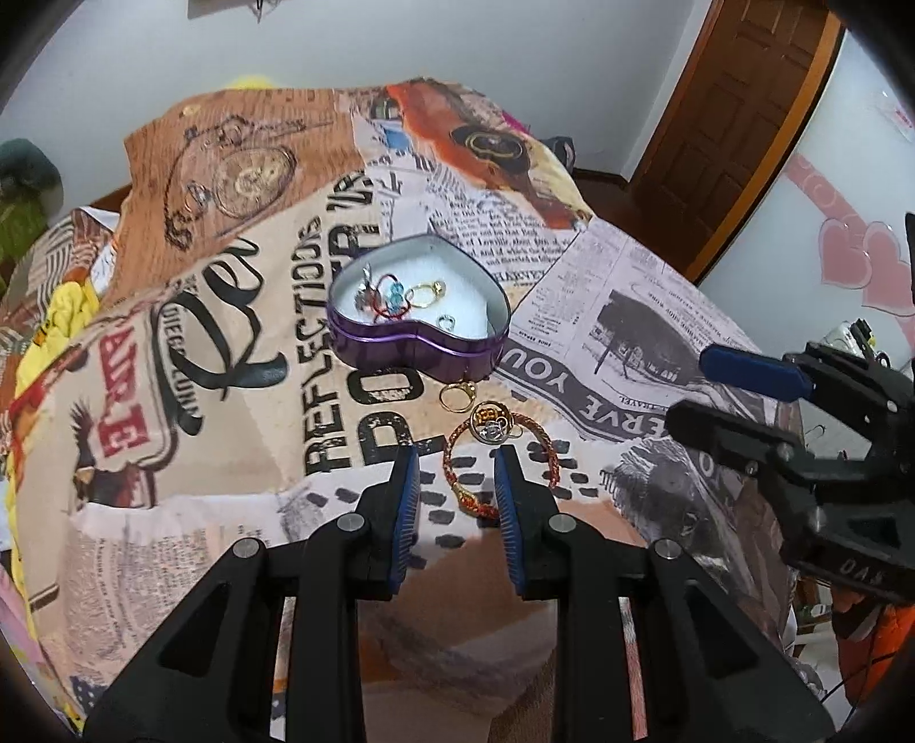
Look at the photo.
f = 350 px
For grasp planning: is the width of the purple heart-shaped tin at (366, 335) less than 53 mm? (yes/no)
no
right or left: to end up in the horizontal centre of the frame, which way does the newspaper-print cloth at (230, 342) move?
right
